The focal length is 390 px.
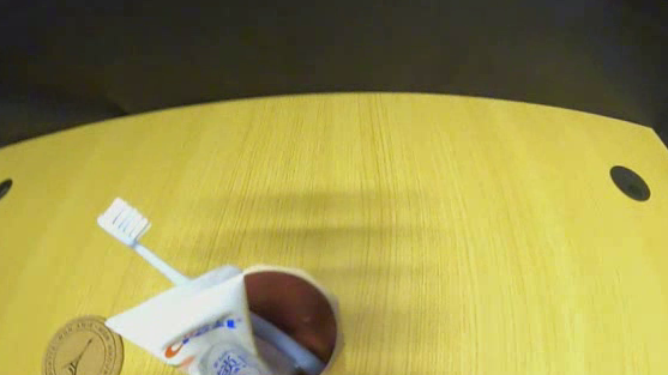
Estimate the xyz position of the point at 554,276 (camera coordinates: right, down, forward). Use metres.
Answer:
(0.193, 0.069, 0.286)

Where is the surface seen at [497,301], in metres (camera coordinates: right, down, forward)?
(0.132, 0.090, 0.274)

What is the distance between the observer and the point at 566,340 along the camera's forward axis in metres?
0.244

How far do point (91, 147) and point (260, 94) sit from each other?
0.257m

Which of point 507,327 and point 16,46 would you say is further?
point 16,46

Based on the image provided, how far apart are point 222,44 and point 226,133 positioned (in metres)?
0.126

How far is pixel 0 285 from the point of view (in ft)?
1.014

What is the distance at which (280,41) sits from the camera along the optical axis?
0.385 metres

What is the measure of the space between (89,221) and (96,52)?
229 millimetres

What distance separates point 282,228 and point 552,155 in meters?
0.316

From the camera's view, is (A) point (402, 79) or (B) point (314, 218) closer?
(B) point (314, 218)

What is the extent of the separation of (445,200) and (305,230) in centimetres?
13.3

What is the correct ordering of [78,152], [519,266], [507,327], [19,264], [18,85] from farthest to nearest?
[78,152] > [18,85] > [19,264] > [519,266] > [507,327]

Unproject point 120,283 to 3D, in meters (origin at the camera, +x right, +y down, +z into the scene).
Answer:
(-0.197, 0.095, 0.308)

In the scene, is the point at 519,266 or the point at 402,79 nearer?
the point at 519,266

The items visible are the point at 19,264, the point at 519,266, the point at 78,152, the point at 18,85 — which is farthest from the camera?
the point at 78,152

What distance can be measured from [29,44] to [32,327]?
370 millimetres

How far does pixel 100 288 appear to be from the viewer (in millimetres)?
305

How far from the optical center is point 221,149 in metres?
0.432

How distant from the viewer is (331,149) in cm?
41.2

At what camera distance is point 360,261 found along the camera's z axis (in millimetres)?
309

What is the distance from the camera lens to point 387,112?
1.492 ft

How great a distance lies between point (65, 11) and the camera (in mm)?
296
